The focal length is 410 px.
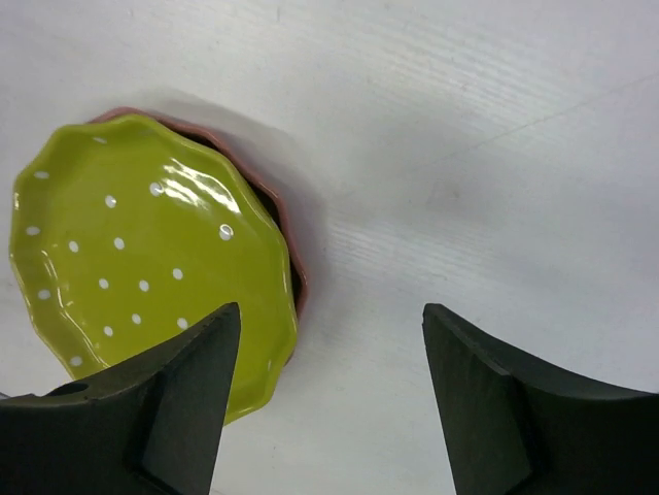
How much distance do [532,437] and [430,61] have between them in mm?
180

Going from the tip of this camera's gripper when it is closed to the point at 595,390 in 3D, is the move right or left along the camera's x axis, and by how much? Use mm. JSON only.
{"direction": "right", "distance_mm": 46}

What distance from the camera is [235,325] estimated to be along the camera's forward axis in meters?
0.14

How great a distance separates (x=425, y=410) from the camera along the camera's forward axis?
10.32 inches

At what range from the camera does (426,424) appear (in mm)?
265

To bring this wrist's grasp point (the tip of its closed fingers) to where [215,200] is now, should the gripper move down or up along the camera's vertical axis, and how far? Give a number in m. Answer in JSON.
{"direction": "up", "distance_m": 0.049}

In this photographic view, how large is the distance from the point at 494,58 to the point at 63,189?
0.25 metres

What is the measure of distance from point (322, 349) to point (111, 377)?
0.618 feet

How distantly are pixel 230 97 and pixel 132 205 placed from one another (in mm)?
83

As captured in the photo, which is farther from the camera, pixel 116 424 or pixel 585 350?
pixel 585 350

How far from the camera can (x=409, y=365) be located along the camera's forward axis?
0.833ft

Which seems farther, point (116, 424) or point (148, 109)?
point (148, 109)

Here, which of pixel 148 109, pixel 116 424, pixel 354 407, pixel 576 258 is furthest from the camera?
pixel 354 407

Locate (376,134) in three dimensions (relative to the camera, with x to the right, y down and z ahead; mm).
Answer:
(22, -61, 214)

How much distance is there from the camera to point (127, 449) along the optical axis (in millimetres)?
71

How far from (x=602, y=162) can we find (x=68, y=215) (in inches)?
11.71

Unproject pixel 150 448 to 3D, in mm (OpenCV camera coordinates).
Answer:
(-36, 39, 79)

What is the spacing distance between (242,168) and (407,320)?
5.15 inches

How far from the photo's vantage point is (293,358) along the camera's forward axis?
0.27 metres

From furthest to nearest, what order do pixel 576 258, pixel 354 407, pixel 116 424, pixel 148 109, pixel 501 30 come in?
1. pixel 354 407
2. pixel 148 109
3. pixel 576 258
4. pixel 501 30
5. pixel 116 424

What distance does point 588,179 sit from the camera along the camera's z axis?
200mm

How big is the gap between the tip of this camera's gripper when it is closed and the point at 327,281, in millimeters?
99

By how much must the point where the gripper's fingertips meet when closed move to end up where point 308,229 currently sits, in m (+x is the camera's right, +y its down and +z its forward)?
(-0.014, -0.036, 0.090)

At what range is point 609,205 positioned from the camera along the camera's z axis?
7.94 inches

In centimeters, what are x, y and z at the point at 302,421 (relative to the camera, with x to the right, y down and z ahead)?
(-2.3, 12.1, 28.6)

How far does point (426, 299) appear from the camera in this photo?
0.24 meters
